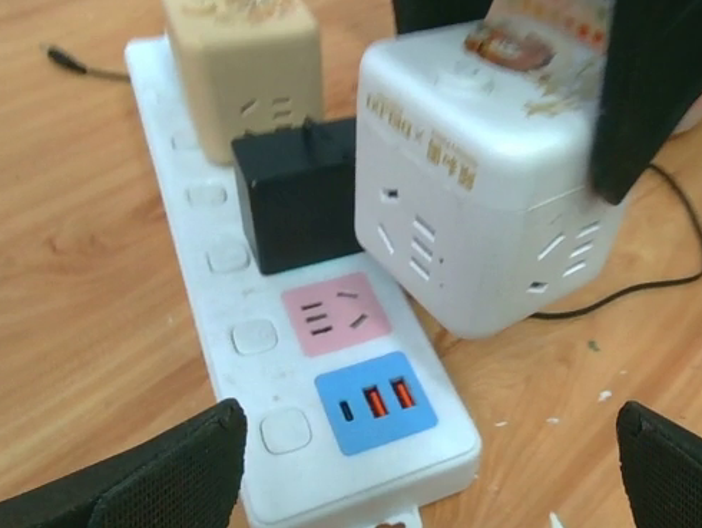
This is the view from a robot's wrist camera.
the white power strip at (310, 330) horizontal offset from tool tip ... Left by 4.6 centimeters
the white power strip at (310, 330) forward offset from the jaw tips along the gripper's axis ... 6.4 centimeters
